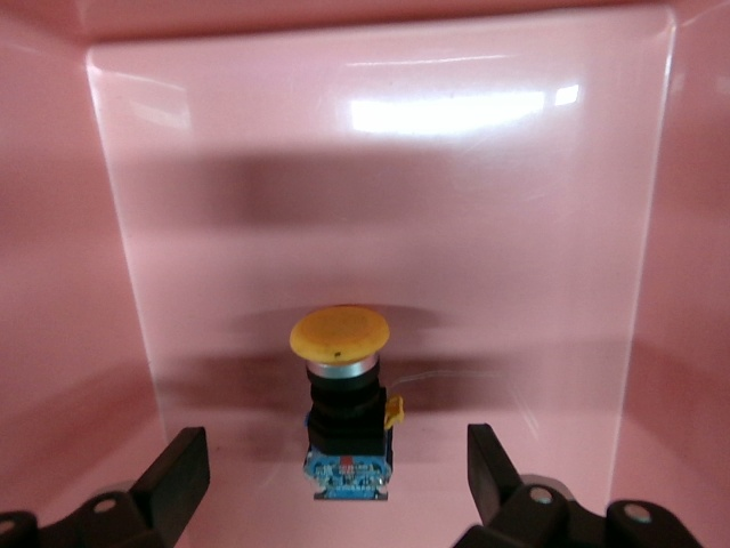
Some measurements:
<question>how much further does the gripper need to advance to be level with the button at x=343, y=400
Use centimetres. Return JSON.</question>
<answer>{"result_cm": 1.0}</answer>
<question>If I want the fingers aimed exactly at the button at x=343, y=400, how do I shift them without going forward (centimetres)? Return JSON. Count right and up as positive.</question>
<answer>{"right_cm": 0.2, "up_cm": 1.0}</answer>
